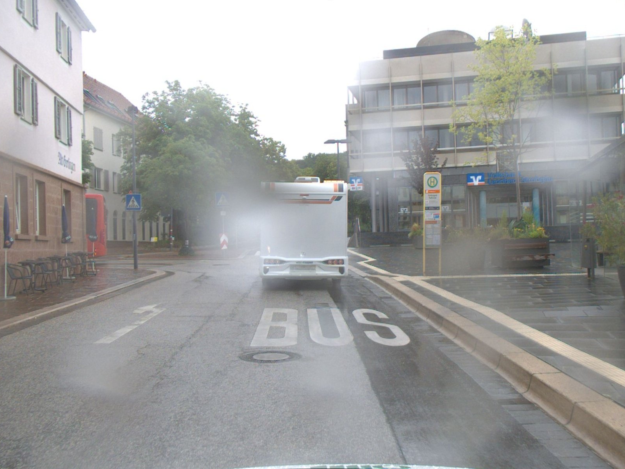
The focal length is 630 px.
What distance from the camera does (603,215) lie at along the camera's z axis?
10.5 m

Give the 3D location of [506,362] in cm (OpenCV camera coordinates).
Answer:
(220, 138, 711)

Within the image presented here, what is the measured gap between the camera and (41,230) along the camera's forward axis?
18.2 metres

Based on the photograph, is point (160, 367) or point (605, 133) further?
point (605, 133)

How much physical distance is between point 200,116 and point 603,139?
31054 mm

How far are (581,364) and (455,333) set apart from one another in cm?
311

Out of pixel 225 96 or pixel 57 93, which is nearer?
pixel 57 93

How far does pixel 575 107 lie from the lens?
47.9 meters

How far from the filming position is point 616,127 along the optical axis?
1930 inches

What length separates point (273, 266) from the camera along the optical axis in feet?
50.8

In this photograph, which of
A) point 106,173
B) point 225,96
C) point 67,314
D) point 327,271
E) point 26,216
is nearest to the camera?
point 67,314

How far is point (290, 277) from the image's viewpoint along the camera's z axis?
15570 mm

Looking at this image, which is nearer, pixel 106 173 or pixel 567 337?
pixel 567 337

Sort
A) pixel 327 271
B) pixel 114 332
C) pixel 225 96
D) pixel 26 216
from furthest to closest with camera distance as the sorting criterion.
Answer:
pixel 225 96, pixel 26 216, pixel 327 271, pixel 114 332

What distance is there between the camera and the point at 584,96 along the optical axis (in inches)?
1915

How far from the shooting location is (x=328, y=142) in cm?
3420

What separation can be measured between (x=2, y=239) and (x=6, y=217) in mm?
873

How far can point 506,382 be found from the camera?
6864 mm

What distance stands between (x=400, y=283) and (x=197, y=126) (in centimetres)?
3575

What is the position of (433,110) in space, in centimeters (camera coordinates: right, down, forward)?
(968, -953, 5037)

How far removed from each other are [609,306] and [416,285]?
5.71m

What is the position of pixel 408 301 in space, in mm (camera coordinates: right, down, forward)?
(2028, 1337, 13245)

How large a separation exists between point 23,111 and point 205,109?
31615 mm
